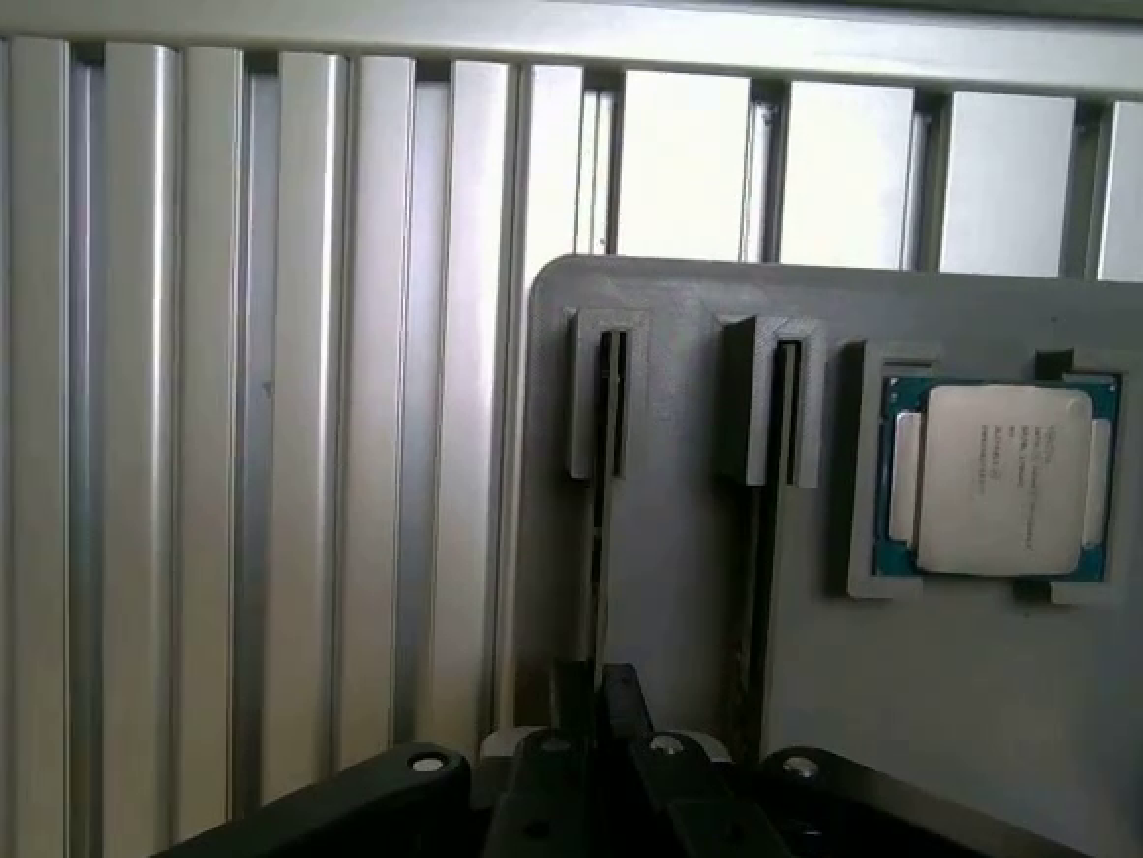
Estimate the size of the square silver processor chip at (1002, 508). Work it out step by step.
Real size ≈ 4.2 cm
Edge pixels: (998, 576), (1010, 385)
Apparent size = √((1010 − 998)² + (576 − 385)²) = 191 px
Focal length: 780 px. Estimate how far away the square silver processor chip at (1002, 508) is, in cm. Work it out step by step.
Depth = focal length × real size ÷ apparent size = 780 × 4.2 ÷ 191 = 17.2 cm
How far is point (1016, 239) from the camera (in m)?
0.186
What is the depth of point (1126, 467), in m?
0.173
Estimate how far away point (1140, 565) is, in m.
0.186
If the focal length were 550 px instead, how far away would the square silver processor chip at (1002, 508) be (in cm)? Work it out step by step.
Depth = focal length × real size ÷ apparent size = 550 × 4.2 ÷ 191 = 12.1 cm
